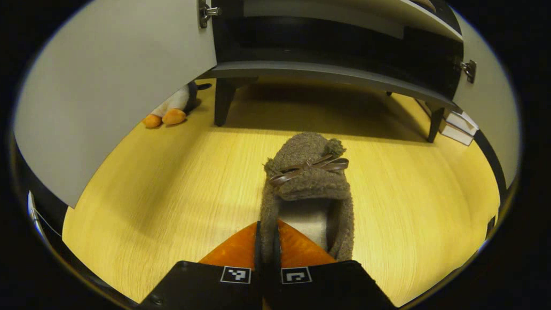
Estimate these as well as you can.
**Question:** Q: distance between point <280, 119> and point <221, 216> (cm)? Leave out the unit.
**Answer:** 22.8

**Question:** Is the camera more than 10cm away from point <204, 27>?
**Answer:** Yes.

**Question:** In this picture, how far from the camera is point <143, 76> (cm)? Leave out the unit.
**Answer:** 10.2

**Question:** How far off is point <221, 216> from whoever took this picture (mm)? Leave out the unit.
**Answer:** 191

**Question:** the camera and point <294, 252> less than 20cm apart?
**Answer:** Yes.

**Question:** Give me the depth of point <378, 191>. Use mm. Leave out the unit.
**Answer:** 206

